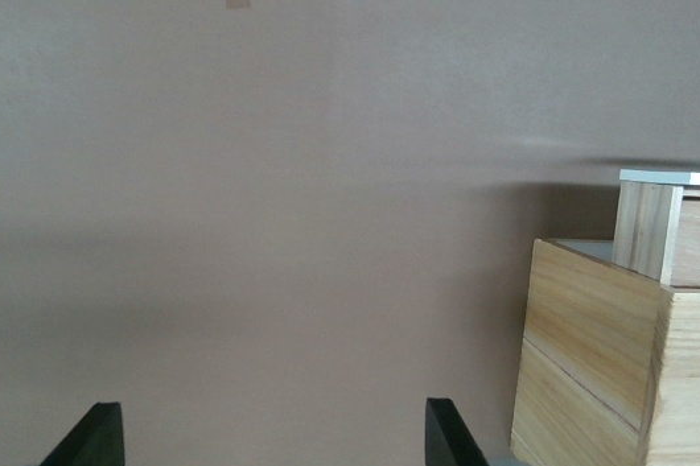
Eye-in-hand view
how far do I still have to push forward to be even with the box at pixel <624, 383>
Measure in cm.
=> 23.8 cm
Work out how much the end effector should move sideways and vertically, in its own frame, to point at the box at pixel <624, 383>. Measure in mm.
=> 264 mm right, 93 mm down
